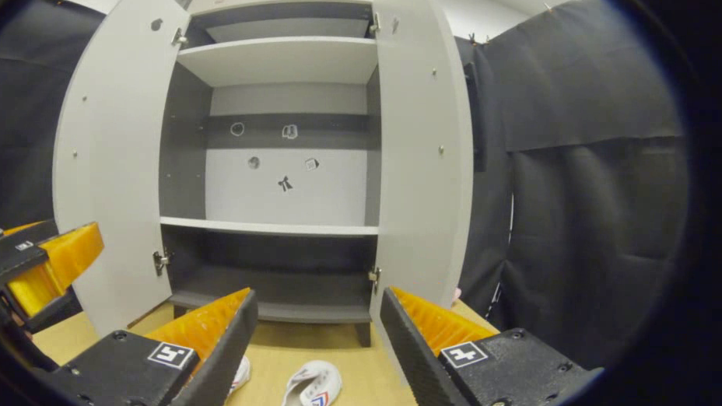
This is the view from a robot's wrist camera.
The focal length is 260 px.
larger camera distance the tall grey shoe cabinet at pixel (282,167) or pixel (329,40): The tall grey shoe cabinet at pixel (282,167).
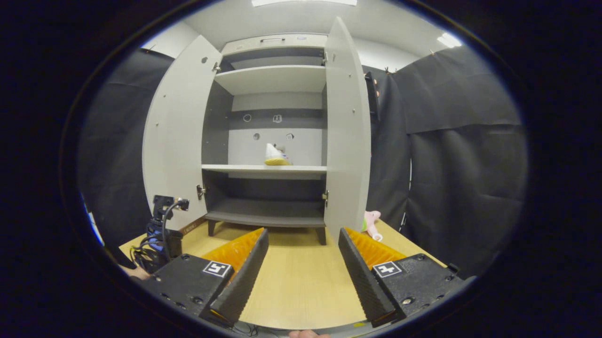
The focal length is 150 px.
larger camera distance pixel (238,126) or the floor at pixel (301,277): Pixel (238,126).
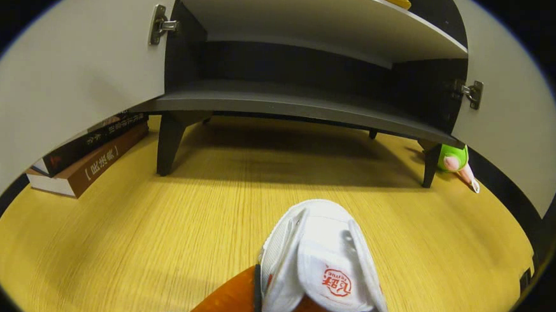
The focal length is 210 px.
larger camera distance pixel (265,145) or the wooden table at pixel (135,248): Pixel (265,145).
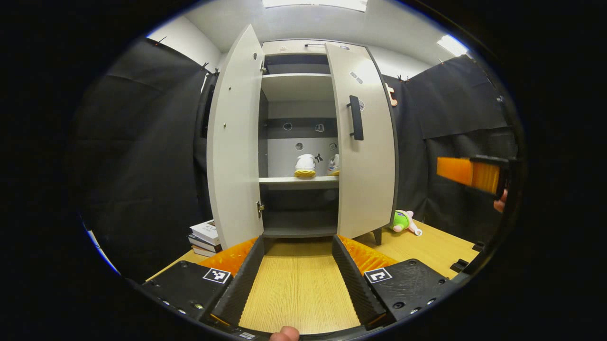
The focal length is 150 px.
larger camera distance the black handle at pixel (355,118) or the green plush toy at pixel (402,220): The green plush toy.
